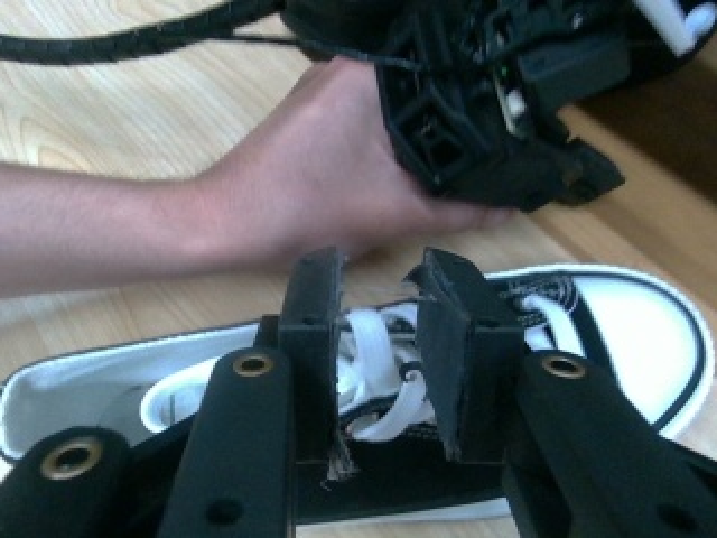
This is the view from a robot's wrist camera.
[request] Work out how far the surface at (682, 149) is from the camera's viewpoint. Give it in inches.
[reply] about 11 inches
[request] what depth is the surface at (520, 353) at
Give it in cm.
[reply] about 8 centimetres
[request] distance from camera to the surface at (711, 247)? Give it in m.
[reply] about 0.26 metres
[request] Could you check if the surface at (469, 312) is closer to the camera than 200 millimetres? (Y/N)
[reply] Y
